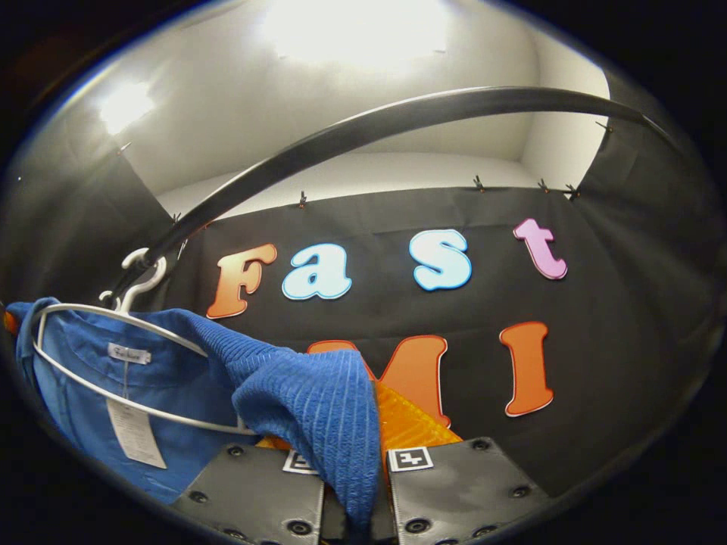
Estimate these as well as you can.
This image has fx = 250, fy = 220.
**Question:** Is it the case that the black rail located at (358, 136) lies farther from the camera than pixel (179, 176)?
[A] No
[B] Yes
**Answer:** [A] No

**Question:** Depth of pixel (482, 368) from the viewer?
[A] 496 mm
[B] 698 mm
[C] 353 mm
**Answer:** [A] 496 mm

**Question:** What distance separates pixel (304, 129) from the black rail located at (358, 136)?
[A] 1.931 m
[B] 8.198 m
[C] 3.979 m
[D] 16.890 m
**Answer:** [A] 1.931 m

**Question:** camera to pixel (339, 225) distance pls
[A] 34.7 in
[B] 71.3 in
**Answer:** [A] 34.7 in

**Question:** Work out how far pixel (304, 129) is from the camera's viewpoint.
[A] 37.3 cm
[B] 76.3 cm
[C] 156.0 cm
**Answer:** [C] 156.0 cm

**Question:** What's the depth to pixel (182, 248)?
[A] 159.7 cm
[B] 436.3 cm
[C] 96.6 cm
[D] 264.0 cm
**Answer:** [C] 96.6 cm

